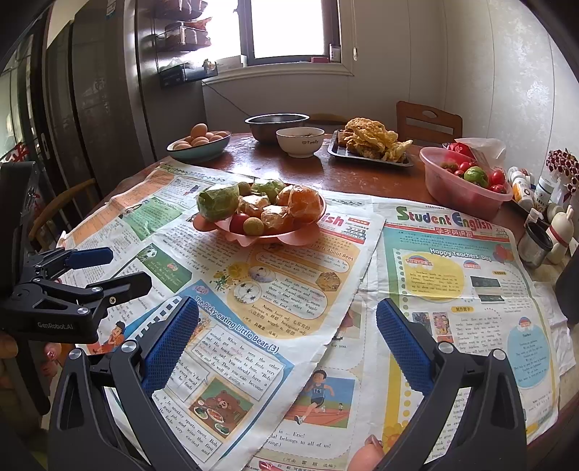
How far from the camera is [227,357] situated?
159 millimetres

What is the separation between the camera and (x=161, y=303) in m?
0.199

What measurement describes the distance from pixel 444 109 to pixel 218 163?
1.414m

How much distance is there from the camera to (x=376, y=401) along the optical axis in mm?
125

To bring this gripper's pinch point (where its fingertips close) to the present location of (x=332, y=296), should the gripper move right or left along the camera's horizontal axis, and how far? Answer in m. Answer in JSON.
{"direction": "right", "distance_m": 0.042}

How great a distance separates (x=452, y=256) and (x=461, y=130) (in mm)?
1152

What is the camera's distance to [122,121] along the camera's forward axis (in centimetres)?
65.3

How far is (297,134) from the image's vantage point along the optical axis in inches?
21.02

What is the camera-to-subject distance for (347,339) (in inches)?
6.68

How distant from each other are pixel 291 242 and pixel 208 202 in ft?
0.338

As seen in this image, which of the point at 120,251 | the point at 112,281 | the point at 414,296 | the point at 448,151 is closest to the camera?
the point at 112,281

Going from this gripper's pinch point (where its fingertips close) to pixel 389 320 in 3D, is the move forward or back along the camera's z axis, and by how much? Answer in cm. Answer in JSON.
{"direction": "back", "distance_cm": 3.3}

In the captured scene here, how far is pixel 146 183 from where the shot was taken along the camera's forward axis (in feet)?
1.496

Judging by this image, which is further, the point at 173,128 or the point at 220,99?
the point at 220,99

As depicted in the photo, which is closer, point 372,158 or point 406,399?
point 406,399

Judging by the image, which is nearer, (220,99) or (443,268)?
(443,268)

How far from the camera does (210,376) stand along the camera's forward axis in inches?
5.72

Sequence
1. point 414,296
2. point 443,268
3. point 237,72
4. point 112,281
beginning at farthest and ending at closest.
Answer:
point 237,72
point 443,268
point 414,296
point 112,281

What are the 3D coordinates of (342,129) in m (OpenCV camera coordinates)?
(0.332, -0.652, 1.176)

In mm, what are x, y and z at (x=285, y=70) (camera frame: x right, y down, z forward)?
(-9, -979, 1020)

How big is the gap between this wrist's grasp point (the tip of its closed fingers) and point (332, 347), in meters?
0.073

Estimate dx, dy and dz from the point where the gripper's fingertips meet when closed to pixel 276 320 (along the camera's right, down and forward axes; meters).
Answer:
(-0.010, 0.035, 0.059)

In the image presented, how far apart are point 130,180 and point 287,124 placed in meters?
0.457

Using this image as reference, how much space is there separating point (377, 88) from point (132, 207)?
4.402ft

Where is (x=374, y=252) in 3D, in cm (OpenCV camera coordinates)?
(10.3, 1.6, 24.6)

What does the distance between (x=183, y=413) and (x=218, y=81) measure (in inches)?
59.24

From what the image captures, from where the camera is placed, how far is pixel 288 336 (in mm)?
175
